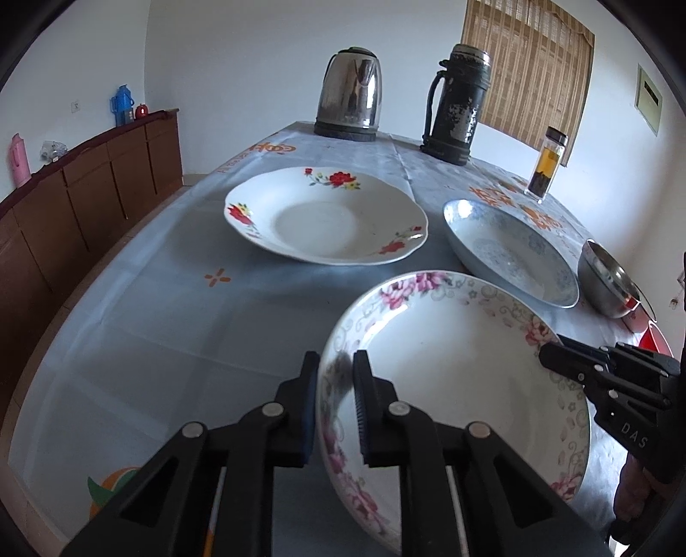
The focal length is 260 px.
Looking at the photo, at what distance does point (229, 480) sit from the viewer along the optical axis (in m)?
0.047

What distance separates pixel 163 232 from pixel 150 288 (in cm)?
7.8

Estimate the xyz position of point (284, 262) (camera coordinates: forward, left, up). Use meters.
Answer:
(0.195, 0.038, 0.023)

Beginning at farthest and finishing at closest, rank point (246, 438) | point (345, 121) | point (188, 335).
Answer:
point (345, 121) > point (188, 335) > point (246, 438)

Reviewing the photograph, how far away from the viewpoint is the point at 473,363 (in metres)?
0.147

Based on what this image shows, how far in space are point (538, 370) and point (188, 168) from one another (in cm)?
263.2

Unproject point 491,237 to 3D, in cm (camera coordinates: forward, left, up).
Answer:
(27.0, -18.8, 6.7)

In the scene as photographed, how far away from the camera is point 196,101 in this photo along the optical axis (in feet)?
4.893

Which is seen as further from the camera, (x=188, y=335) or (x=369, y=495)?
(x=188, y=335)

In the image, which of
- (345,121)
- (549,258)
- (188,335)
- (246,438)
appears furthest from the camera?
(345,121)

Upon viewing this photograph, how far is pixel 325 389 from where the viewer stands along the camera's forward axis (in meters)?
0.104

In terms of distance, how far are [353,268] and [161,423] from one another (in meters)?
0.167

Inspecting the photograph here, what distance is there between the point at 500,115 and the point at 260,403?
2.190 meters

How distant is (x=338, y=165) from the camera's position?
378 mm

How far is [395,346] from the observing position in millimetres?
145

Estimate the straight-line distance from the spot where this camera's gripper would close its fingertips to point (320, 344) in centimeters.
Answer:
2.2

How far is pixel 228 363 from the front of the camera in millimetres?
132

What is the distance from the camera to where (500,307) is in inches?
6.33

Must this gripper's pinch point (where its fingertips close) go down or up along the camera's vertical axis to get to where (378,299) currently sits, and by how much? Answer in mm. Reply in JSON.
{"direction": "up", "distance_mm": 31}

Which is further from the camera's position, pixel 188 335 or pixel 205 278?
pixel 205 278

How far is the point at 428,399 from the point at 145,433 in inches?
6.04

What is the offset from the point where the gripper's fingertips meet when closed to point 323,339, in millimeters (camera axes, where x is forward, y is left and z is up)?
(23, 6, 7)

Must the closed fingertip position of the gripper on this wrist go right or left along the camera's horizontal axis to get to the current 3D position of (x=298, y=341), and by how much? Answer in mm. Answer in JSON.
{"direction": "left", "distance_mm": 21}

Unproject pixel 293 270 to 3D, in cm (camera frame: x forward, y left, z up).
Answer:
(19.1, 3.1, 1.6)

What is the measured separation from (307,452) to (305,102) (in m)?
2.006

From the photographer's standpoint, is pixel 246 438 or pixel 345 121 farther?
pixel 345 121

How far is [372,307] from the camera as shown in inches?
5.54
